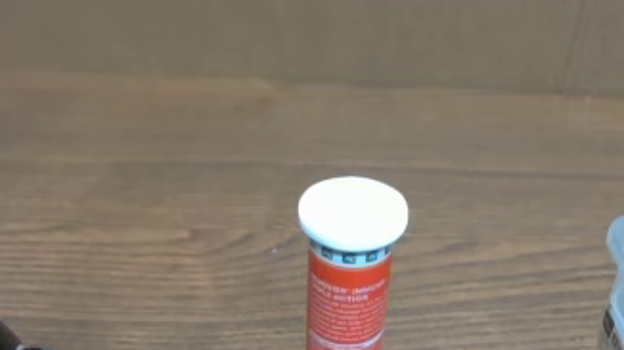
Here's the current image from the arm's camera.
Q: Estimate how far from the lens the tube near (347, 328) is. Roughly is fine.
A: 20 cm
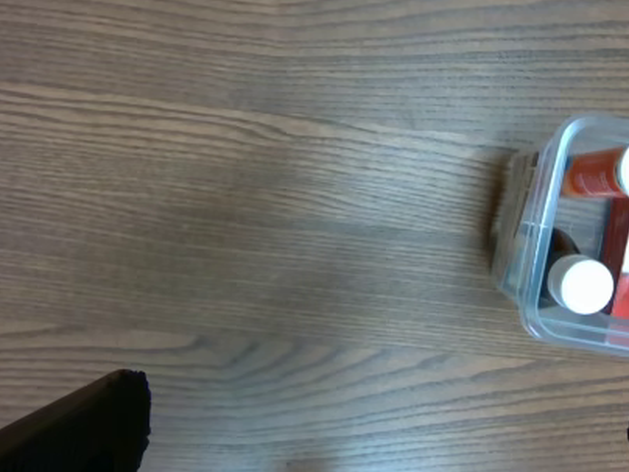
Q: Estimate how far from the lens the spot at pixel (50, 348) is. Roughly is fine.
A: 38 cm
